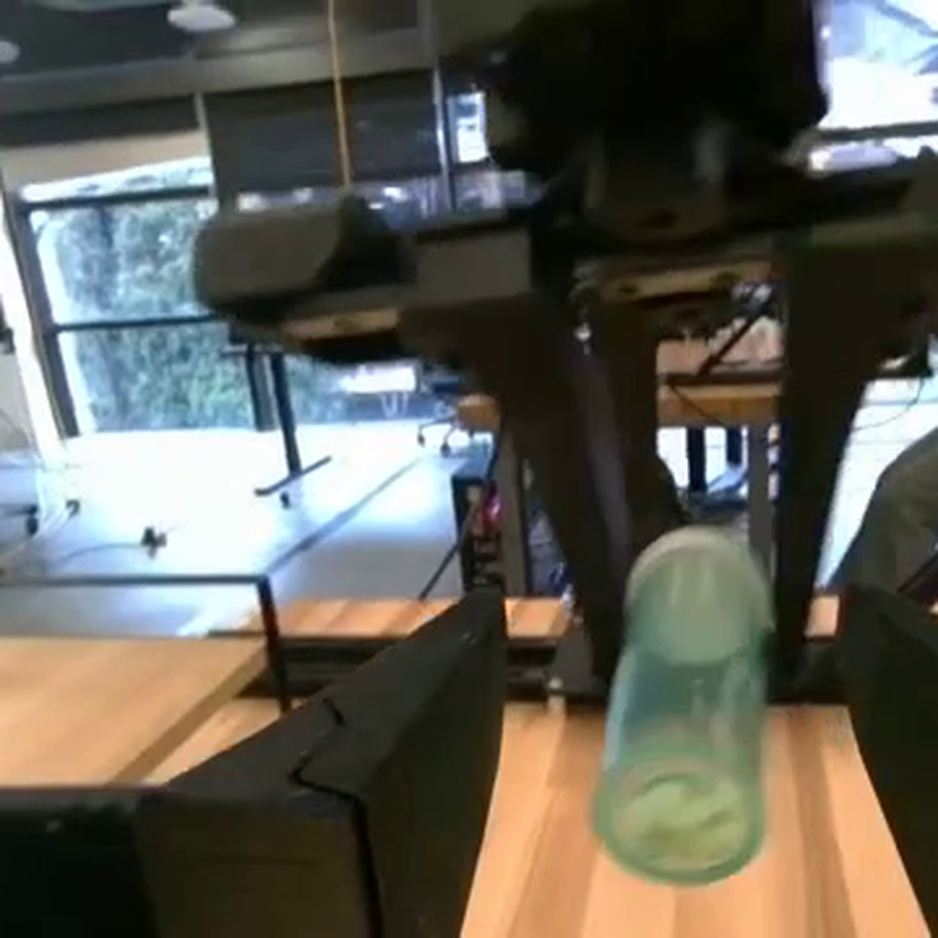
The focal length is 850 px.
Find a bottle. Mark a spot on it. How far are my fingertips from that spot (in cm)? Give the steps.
Where the fingertips would meet: pixel (670, 624), depth: about 11.0 cm
Bottle: pixel (678, 785), depth: about 13.7 cm
Forward = object depth - fingertip depth = 13.7 - 11.0 = 2.7 cm
Right of the fingertips: about 0.4 cm
Down from the fingertips: about 3.1 cm
Total distance = sqrt(forward^2 + right^2 + down^2) = sqrt(2.7^2 + 0.4^2 + 3.1^2) = 4.1 cm
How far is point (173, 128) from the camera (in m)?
4.328
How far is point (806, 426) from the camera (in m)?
0.149
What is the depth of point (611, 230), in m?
0.152
